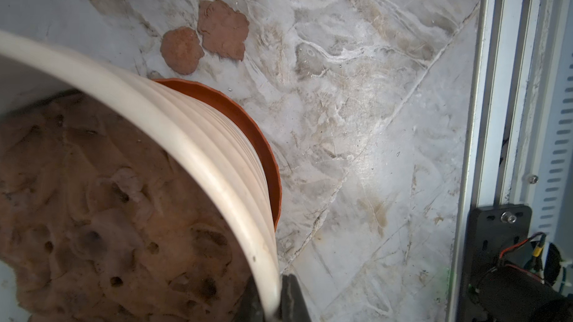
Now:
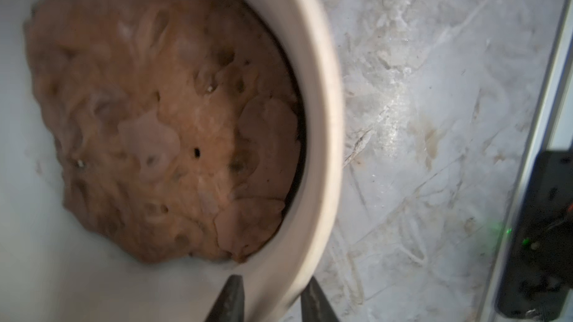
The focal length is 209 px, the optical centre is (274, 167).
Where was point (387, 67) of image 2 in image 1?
[333, 156]
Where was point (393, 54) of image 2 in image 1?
[336, 145]
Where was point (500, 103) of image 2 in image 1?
[432, 175]
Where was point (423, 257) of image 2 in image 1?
[388, 309]
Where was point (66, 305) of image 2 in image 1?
out of view
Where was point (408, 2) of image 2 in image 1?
[342, 102]
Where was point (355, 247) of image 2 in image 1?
[327, 311]
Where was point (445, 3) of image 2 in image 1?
[374, 100]
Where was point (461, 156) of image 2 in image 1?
[407, 222]
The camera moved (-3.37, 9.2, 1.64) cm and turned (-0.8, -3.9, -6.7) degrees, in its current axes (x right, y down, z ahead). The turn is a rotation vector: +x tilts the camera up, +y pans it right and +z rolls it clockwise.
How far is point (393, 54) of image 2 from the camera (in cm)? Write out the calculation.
Same point in image 1: (336, 145)
Lens distortion: small, but non-square pixels can throw off triangulation
Estimated depth ≈ 21.5 cm
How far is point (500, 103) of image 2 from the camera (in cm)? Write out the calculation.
Same point in image 1: (432, 175)
Lens distortion: small
Corrected for the turn = (432, 175) rotated by (0.8, 3.9, 6.7) degrees = (453, 193)
Shift in y = 193 - 103 = 90 px
Pixels from centre = 193 - 167 = 26 px
Depth = (focal length · move down - pixels from centre · move ahead) / shift = (209 · 9.2 - 26 · 1.64) / 90 = (1922.8 - 42.64) / 90 = 1880.16 / 90 = 20.9 cm
